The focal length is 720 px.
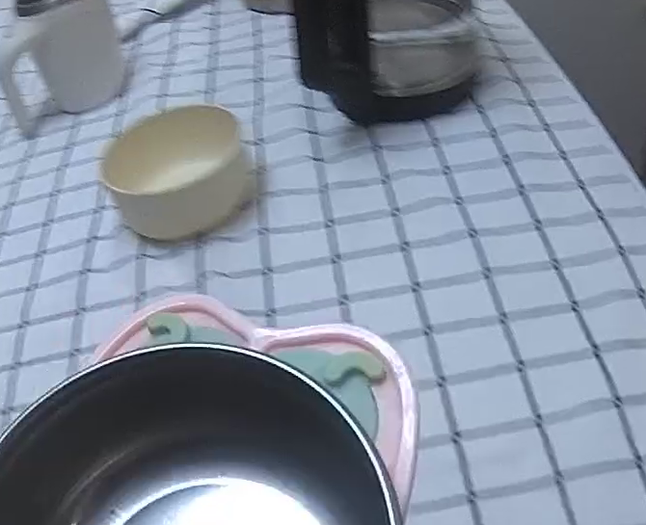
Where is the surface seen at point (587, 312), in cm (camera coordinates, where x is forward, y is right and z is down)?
(41.8, 16.1, 2.7)

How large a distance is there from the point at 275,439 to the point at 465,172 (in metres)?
0.40

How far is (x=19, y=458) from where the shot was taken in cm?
16.3

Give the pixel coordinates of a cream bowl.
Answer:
(175, 169)

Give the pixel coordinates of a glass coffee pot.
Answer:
[403,25]

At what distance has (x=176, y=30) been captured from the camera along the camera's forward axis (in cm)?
79.4

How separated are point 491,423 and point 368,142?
277 mm

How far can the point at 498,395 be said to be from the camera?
0.39 meters

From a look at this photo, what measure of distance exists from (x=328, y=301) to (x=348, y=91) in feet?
0.59

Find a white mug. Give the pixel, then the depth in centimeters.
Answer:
(66,43), 63.6 centimeters

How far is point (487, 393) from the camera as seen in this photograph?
388 millimetres

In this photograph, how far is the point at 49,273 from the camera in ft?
1.72

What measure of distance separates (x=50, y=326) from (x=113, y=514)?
34.1 cm

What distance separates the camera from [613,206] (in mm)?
482

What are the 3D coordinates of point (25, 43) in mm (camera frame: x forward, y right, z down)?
(616, -278, -216)

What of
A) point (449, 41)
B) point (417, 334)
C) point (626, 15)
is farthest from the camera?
point (626, 15)

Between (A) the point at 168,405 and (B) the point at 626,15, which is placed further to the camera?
(B) the point at 626,15

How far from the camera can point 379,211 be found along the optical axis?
509mm

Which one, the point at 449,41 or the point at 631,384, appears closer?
the point at 631,384

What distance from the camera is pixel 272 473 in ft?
0.55
